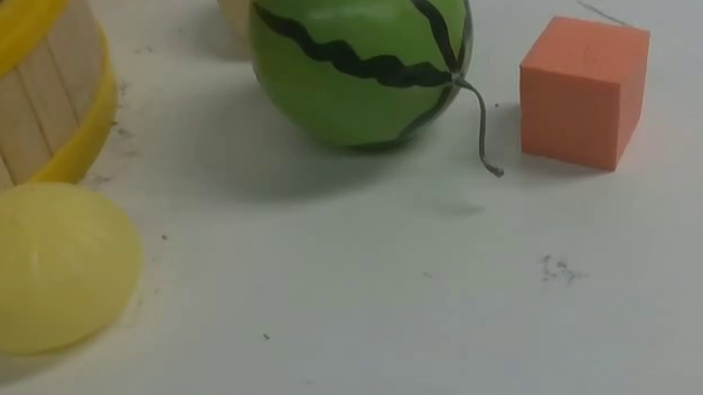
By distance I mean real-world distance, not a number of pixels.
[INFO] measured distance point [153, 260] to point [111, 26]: 164 mm.
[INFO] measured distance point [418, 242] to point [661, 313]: 85 mm.
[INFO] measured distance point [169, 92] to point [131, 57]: 35 mm.
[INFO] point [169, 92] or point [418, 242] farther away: Point [169, 92].
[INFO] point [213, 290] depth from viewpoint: 338 mm.
